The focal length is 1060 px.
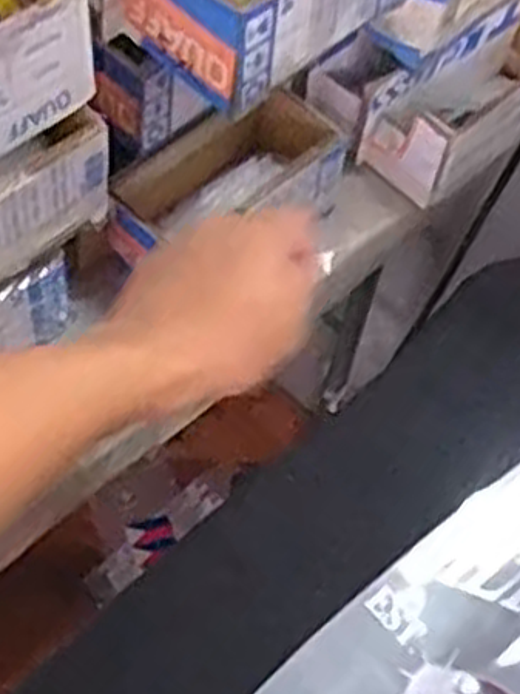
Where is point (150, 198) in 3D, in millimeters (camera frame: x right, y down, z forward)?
(-73, -98, 716)

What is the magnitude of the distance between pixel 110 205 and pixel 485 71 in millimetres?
332

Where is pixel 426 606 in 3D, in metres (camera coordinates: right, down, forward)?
(0.078, 0.122, 0.491)

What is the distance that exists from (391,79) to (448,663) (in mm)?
435

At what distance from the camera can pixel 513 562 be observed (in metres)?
0.510

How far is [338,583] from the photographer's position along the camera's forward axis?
491mm

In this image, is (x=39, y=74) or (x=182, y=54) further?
(x=182, y=54)

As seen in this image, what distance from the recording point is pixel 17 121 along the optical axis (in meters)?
0.572

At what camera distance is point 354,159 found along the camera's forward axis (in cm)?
79.2

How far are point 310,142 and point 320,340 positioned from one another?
17.61 inches

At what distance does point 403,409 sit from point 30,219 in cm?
24.0

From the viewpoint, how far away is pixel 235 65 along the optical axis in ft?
1.942

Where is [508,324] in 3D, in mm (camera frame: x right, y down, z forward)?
(133, -11, 580)

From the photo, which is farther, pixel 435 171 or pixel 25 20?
pixel 435 171

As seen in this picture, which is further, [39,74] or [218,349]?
[39,74]

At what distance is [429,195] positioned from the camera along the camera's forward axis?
0.781 m

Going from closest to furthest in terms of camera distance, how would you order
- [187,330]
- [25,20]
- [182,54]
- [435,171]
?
[187,330], [25,20], [182,54], [435,171]

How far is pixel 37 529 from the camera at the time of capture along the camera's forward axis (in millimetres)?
656

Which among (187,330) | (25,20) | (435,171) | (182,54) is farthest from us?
(435,171)

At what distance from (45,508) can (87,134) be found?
0.743ft

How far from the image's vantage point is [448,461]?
0.535 metres

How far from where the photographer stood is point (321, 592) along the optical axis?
487 millimetres

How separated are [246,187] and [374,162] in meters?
0.157
